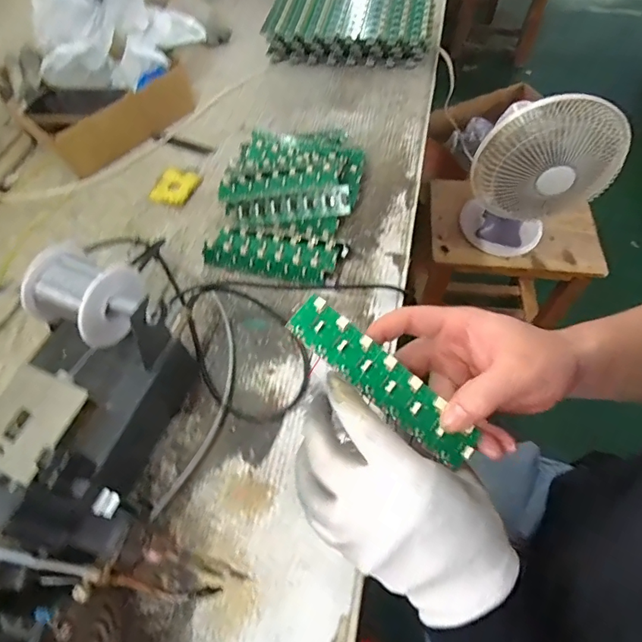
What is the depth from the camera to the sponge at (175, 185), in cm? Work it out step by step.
Edges: (149, 199), (202, 178)
Physical size across the line of sight ≈ 7.3 cm
Size in pixels = √((202 - 149)² + (199 - 178)²) = 57 px
Focal length ≈ 450 px
Depth = focal length × physical size / size in pixels = 450 × 7.3 / 57 = 57.6 cm
